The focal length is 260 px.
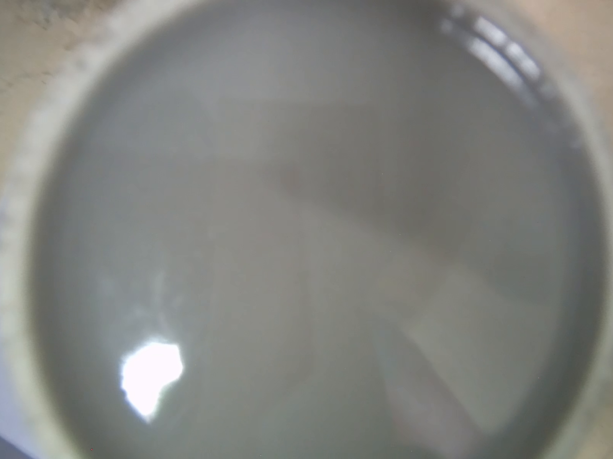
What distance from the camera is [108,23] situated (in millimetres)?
254

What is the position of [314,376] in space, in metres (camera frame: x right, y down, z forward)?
(0.003, 0.043, 0.082)

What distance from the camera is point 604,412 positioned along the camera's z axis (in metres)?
0.164

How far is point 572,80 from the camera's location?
0.186m

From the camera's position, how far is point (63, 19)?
0.866ft

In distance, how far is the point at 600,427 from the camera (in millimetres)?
164

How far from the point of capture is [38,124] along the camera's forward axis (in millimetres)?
244

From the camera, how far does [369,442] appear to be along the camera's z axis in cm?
17.2

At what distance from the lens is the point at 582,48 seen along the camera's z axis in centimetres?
18.8

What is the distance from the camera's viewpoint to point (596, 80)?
18.5 cm

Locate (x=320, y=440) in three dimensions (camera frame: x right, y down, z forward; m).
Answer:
(0.005, 0.062, 0.081)
